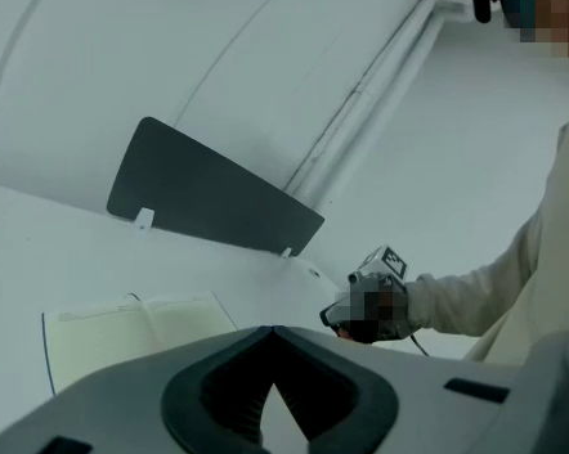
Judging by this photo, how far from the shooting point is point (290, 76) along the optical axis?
571 millimetres

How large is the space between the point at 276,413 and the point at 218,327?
7.01 inches

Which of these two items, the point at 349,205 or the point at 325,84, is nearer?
the point at 325,84

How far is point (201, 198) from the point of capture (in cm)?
49.2

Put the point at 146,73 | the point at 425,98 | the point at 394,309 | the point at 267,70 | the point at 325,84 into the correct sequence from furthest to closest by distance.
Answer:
the point at 425,98, the point at 325,84, the point at 267,70, the point at 146,73, the point at 394,309

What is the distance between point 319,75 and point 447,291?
79.0 centimetres

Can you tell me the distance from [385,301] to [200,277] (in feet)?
1.285

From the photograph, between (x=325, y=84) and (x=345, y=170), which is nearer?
(x=325, y=84)

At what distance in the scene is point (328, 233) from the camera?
1070 millimetres

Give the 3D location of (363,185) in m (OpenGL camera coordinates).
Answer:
(0.432, 0.226, -1.018)

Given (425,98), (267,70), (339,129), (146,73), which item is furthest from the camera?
(425,98)

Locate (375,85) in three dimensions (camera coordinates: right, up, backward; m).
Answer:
(0.414, 0.637, -0.731)

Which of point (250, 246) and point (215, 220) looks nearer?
point (215, 220)

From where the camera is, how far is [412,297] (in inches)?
11.46

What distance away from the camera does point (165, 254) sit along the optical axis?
0.411 m

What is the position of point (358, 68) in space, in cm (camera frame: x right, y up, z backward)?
(34.2, 71.7, -72.1)

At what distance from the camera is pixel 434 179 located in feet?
2.818

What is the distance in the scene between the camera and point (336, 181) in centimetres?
93.9

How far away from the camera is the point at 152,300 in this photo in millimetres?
264

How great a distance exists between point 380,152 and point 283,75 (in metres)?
0.699

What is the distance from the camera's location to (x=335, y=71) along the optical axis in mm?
663

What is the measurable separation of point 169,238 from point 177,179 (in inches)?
6.39

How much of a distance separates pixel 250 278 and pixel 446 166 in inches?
42.93
